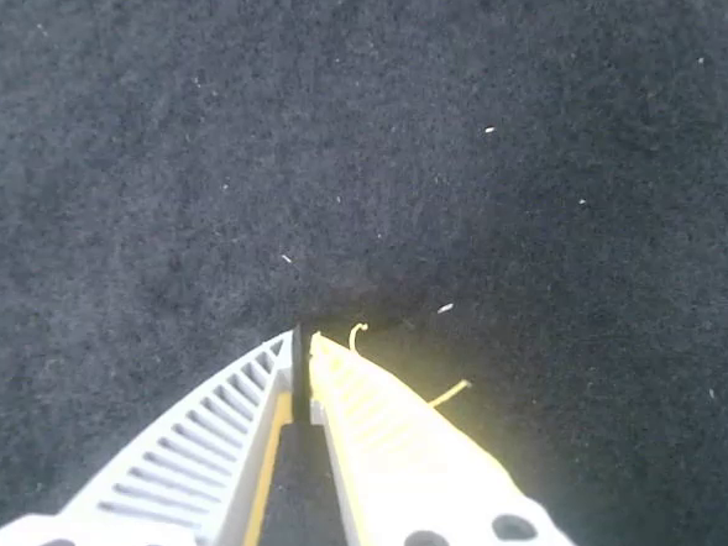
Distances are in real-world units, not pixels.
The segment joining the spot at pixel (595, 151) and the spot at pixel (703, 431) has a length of 7.2 centimetres.
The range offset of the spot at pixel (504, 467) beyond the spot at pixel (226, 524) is 5.4 centimetres.
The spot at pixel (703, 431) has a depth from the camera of 13.7 centimetres.
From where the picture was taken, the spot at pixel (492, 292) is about 13.7 centimetres away.
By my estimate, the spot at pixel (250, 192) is 13.6 centimetres from the camera.
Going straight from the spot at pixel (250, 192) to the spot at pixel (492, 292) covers 6.4 centimetres.
